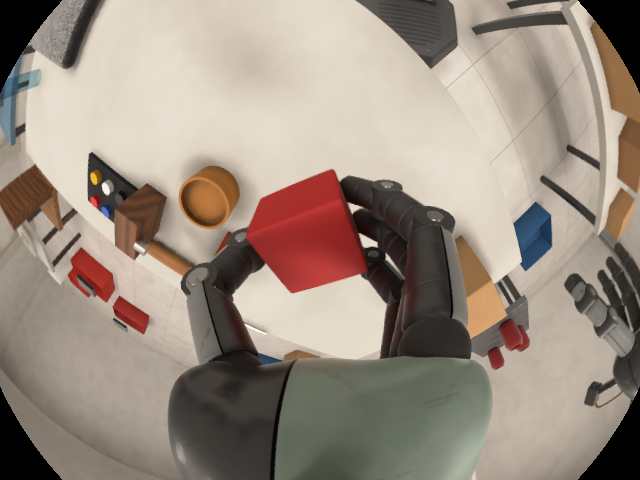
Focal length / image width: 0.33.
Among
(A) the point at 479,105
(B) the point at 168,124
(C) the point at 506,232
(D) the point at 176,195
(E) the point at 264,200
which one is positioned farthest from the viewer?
(A) the point at 479,105

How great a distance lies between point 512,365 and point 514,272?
157.2 cm

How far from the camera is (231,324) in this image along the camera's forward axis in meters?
0.070

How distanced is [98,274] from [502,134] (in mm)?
4358

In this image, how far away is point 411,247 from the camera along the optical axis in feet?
0.224

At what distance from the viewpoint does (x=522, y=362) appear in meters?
1.682

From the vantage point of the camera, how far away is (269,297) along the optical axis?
61.5cm

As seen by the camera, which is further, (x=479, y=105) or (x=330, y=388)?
(x=479, y=105)

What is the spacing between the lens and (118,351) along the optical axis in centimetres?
289.7

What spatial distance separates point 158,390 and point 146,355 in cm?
91.7

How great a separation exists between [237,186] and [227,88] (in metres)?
0.192

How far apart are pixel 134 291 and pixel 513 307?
4.001 meters

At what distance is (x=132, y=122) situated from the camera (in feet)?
0.929

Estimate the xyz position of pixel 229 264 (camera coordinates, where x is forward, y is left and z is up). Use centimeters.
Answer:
(9.7, 4.5, -1.2)

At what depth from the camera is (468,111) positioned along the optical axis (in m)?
0.866

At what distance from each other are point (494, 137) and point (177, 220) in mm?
1680

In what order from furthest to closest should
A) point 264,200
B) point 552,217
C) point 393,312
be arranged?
point 552,217, point 264,200, point 393,312

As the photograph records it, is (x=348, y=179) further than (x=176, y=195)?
No

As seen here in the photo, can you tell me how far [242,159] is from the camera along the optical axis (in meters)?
0.361

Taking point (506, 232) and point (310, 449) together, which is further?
point (506, 232)

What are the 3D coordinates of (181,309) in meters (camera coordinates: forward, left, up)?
(2.170, 1.737, -0.872)

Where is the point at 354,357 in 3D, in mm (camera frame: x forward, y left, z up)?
(921, -169, -576)

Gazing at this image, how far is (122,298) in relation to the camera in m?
2.204
